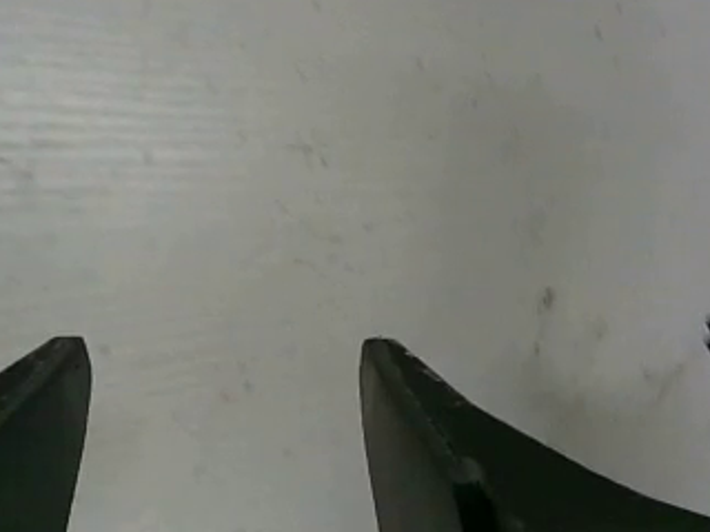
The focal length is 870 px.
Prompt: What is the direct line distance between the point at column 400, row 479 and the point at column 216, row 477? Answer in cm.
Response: 12.7

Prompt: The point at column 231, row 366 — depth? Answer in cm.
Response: 23.6

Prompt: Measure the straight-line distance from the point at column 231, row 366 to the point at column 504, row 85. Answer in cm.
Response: 14.7

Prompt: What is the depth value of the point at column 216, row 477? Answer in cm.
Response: 23.1

